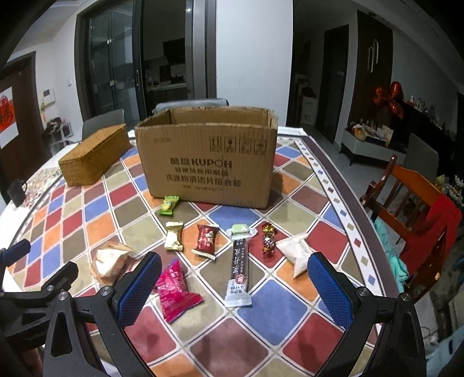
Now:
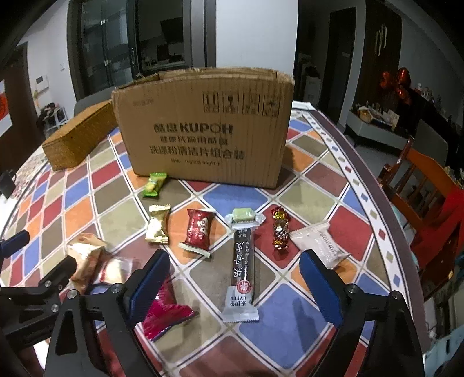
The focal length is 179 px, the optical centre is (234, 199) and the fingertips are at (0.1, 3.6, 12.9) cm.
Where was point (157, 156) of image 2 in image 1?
[172, 182]
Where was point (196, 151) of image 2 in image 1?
[204, 180]
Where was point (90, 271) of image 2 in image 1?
[117, 271]
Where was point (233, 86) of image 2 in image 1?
[232, 132]
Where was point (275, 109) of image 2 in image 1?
[263, 149]
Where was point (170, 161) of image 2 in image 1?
[182, 187]
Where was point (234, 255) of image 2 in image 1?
[233, 257]
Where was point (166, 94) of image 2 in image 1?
[181, 136]
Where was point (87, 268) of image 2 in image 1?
[115, 268]
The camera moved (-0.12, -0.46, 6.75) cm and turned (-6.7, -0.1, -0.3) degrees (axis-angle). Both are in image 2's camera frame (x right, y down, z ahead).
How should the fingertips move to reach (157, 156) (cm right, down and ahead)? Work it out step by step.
In image 1: (172, 182)
Lens distortion: too large to triangulate
Estimated depth ~ 23.3 cm
Right of the camera ~ -10.9 cm
Down from the camera ~ -6.2 cm
From the fingertips = (right, down, depth) - fingertips = (-10.9, -6.2, 23.3) - (0.1, 3.6, 12.9) = (-11.0, -9.8, 10.4) cm
Between the fingers? no
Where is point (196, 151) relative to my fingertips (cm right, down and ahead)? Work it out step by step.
In image 1: (204, 180)
Lens distortion: small
Without the rotation = (204, 180) rotated by (6.7, 0.1, 0.3) degrees = (204, 158)
Disparity in x = 204 - 196 = 8 px, too small to triangulate
Estimated depth ~ 22.0 cm
Right of the camera ~ -4.9 cm
Down from the camera ~ -6.2 cm
From the fingertips = (right, down, depth) - fingertips = (-4.9, -6.2, 22.0) - (0.1, 3.6, 12.9) = (-5.0, -9.8, 9.1) cm
Between the fingers? no
